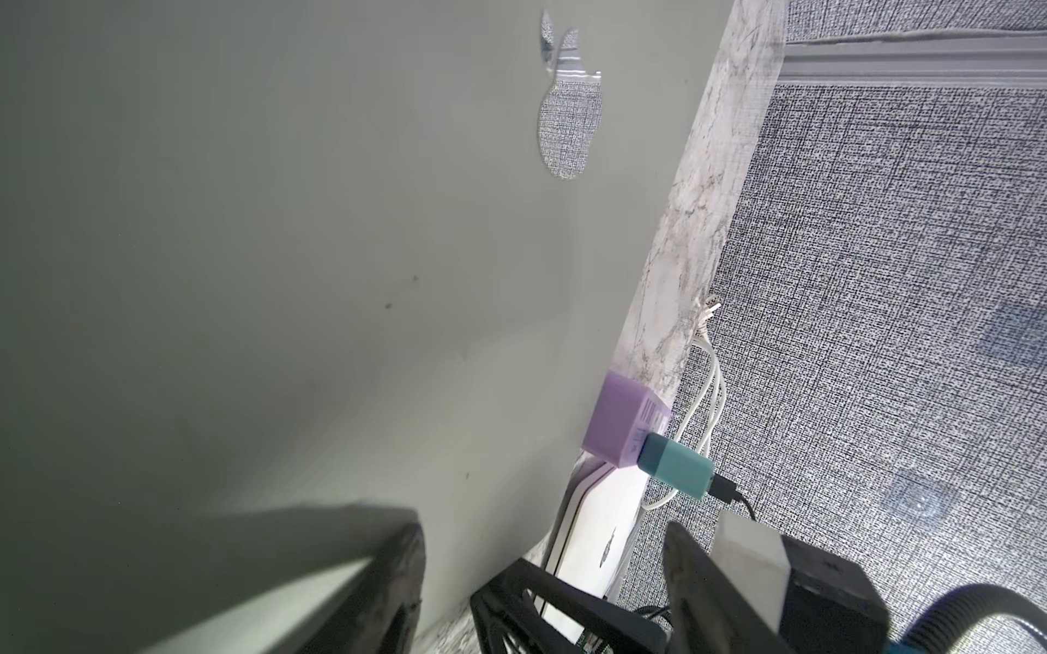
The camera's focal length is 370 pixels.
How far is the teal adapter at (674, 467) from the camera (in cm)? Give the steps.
Actual size: about 2.8 cm
Edge pixels: (666, 484), (686, 446)
Size in pixels = sqrt((686 - 666)^2 + (484 - 446)^2) = 43 px
Depth = focal length * actual size / size in pixels = 370 * 2.8 / 43 = 24.1 cm
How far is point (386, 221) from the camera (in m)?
0.061
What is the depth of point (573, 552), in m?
0.253
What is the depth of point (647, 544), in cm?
71.4
